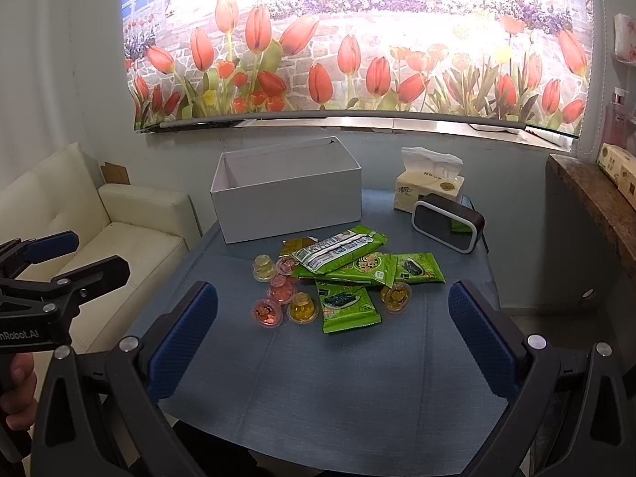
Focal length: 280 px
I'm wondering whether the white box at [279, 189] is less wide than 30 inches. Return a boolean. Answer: true
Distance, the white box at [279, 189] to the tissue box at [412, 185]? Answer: approximately 10.6 inches
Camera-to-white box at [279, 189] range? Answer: approximately 19.7 inches
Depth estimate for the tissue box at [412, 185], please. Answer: approximately 21.9 inches
